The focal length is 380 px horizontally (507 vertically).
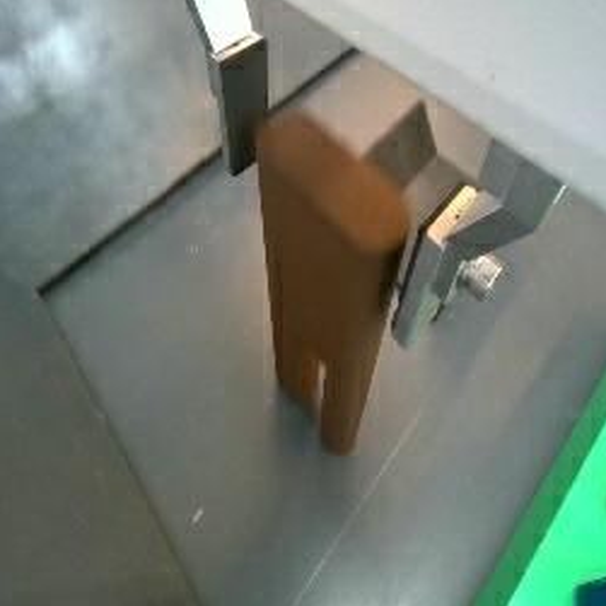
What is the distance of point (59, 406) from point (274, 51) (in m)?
0.311

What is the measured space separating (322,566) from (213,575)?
0.062 metres

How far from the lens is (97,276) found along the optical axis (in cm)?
30.2

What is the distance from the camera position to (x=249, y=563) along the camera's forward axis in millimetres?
214

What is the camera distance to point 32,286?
28.3 centimetres

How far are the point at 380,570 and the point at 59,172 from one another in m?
0.313

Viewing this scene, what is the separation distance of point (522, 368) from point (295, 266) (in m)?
0.199

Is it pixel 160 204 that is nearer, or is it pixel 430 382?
pixel 430 382

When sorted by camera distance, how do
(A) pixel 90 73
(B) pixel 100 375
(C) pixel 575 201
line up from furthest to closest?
(C) pixel 575 201 → (A) pixel 90 73 → (B) pixel 100 375

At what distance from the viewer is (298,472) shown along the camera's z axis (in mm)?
237

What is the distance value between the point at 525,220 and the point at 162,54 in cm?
33.2

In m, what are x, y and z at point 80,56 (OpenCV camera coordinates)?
(-0.178, -0.148, 0.297)

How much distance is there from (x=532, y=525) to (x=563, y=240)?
0.202 m

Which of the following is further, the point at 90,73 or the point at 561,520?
the point at 90,73

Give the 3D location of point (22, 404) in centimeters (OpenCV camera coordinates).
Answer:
(-16.1, 4.4, 21.1)

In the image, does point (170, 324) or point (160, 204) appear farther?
point (160, 204)

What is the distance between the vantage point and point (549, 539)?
175 mm

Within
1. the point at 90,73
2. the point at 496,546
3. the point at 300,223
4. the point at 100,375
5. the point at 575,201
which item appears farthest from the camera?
the point at 575,201

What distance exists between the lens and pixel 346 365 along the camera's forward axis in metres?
0.167

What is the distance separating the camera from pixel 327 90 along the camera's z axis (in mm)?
414

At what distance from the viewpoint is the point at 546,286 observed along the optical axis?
0.302 m

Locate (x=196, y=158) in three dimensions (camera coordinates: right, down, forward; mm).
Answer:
(-98, -100, 345)

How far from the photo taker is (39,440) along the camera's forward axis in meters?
0.203
